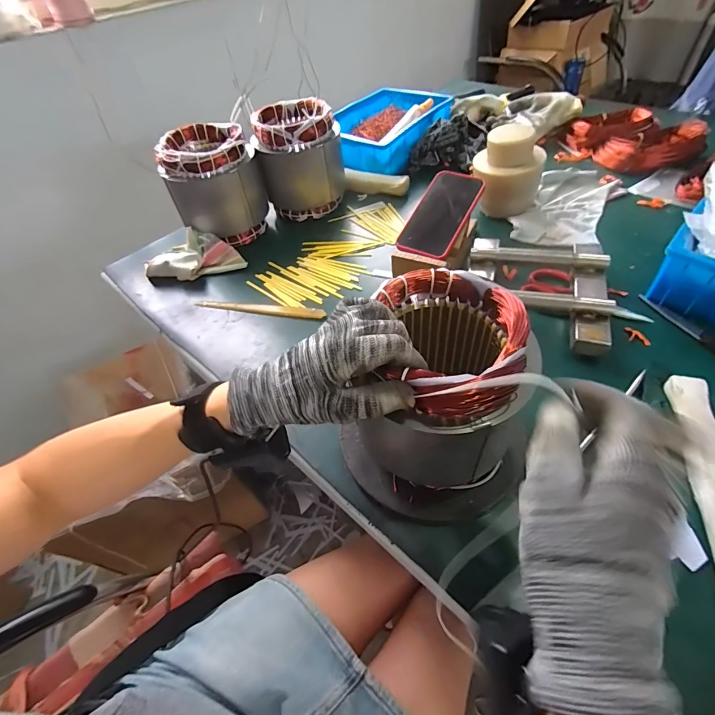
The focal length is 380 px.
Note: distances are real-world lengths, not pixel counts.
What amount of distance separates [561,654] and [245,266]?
0.62 meters

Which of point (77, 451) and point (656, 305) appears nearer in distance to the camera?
point (77, 451)

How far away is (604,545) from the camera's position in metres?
0.16

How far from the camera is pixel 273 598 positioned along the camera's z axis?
487mm

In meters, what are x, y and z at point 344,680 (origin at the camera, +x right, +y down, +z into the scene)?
(-0.014, 0.360, 0.419)

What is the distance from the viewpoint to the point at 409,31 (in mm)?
1362

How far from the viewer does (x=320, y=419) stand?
264 mm

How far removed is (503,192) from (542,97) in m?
0.38

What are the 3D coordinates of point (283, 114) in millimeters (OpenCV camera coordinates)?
(-133, -438, 678)

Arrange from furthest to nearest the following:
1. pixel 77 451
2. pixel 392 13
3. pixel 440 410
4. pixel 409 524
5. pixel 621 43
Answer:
pixel 621 43 → pixel 392 13 → pixel 409 524 → pixel 77 451 → pixel 440 410

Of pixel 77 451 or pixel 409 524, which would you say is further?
pixel 409 524

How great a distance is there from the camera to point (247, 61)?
2.997 feet

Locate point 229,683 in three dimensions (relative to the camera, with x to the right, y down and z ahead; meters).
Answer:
(-0.136, 0.346, 0.400)

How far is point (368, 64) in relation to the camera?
138.7 cm

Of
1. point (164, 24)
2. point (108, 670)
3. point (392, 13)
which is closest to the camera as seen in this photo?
point (108, 670)

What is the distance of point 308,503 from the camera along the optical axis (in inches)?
43.01

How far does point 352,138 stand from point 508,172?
31.0 cm

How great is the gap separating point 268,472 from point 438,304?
922 millimetres

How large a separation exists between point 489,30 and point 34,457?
1.98 metres

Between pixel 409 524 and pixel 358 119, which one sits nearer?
pixel 409 524

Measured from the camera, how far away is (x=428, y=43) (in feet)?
4.65

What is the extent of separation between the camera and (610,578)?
151 mm

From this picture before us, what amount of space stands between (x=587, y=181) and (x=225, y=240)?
66.3 cm
